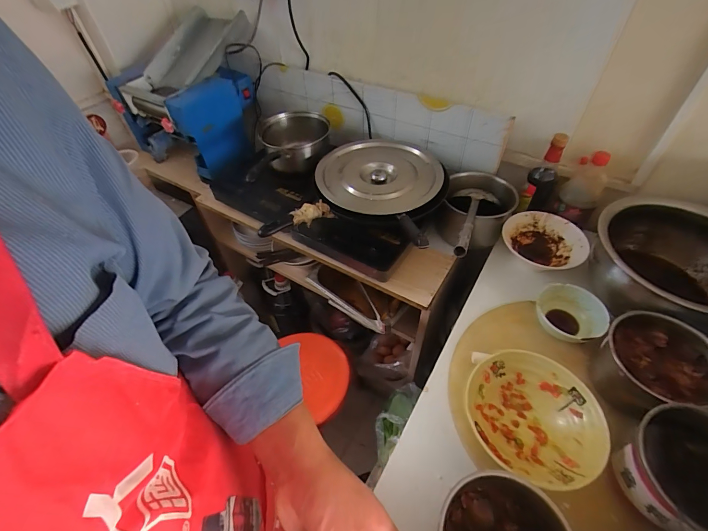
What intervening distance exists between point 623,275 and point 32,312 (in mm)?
788

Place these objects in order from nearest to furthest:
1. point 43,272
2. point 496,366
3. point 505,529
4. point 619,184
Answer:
point 43,272 → point 505,529 → point 496,366 → point 619,184

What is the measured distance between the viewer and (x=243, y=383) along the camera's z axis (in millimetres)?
318

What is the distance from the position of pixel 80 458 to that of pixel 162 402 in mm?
58

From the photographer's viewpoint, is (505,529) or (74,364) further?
(505,529)

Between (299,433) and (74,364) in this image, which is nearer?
(74,364)

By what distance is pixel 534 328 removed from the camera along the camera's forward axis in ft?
2.117

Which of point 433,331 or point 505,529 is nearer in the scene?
point 505,529

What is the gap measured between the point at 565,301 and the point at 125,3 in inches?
51.54

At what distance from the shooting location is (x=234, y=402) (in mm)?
315

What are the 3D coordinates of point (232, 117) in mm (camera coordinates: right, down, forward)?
(-344, -419, 974)

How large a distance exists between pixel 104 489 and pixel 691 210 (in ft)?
2.986

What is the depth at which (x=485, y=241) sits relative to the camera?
0.778 m

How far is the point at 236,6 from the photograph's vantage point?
91.0cm

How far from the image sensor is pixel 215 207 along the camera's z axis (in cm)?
93.5

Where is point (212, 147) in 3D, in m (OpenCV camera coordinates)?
(-0.422, -0.352, 1.026)

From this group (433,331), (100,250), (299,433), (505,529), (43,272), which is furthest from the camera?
(433,331)

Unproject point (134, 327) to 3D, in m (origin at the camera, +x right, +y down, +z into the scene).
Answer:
(-0.132, 0.037, 0.207)

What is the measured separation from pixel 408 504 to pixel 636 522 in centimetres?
30.0

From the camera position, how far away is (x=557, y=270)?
2.324ft

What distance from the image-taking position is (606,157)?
0.669 metres

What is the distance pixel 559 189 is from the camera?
0.742m

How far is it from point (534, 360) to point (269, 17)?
3.308 ft
